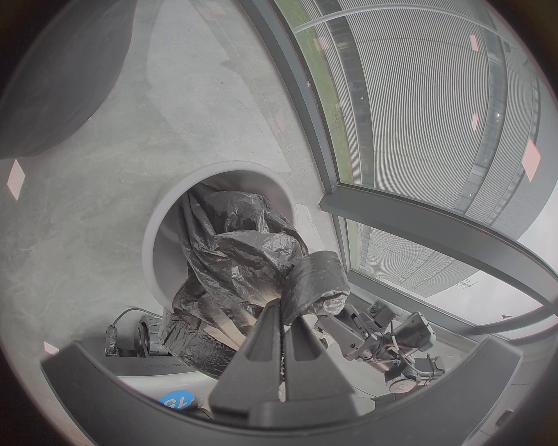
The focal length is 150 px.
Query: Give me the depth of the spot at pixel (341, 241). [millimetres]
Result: 1165mm
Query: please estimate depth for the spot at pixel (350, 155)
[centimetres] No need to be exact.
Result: 59cm
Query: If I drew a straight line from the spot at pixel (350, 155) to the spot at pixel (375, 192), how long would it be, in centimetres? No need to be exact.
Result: 22cm
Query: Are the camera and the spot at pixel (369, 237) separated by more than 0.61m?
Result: yes
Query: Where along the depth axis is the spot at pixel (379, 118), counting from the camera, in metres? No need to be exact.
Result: 0.38m
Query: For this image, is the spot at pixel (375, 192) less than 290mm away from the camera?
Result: no
